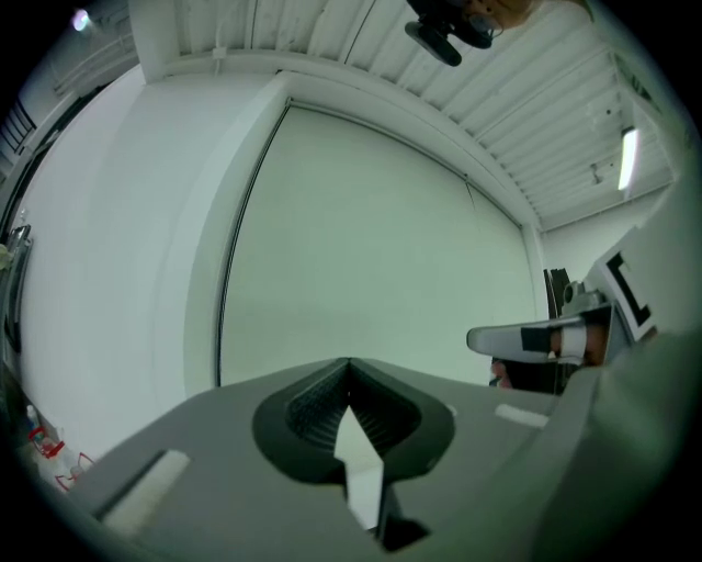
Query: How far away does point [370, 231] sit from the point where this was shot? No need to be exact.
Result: About 758 mm.
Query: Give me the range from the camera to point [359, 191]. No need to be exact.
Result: About 792 mm.
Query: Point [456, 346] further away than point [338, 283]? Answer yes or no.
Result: Yes.
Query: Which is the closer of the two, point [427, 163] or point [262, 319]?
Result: Point [262, 319].
